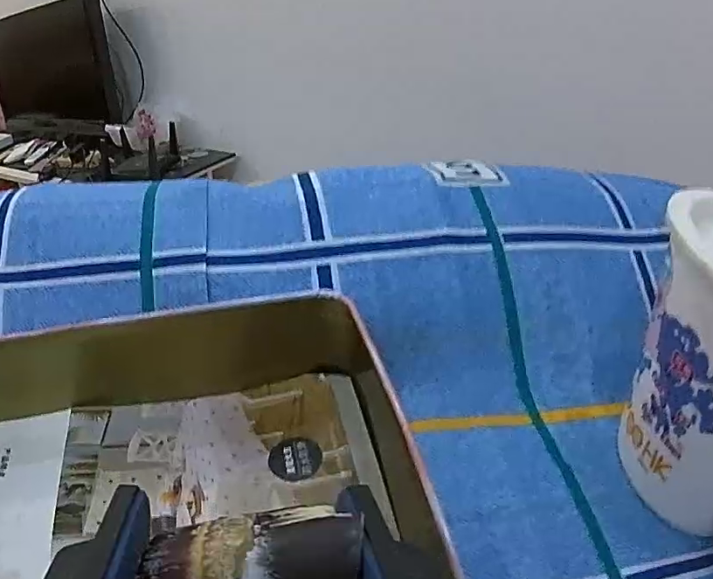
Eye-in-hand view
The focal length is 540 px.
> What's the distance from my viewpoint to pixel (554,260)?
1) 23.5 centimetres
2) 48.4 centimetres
1)
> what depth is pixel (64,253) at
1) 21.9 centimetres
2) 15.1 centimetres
1)
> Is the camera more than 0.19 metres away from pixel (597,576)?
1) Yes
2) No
2)
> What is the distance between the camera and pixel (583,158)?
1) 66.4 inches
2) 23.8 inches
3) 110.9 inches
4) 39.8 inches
4)
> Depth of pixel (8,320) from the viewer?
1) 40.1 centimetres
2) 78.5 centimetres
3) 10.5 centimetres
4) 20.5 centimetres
4)
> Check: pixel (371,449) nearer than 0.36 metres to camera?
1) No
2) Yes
2)
